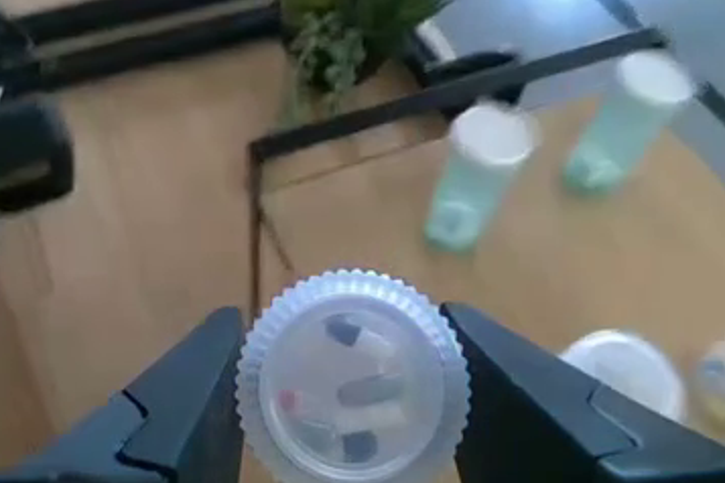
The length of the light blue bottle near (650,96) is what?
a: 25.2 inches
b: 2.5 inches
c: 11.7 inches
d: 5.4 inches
b
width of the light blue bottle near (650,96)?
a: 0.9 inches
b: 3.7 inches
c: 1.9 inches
a
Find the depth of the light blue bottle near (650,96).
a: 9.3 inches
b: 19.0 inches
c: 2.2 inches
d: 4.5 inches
a
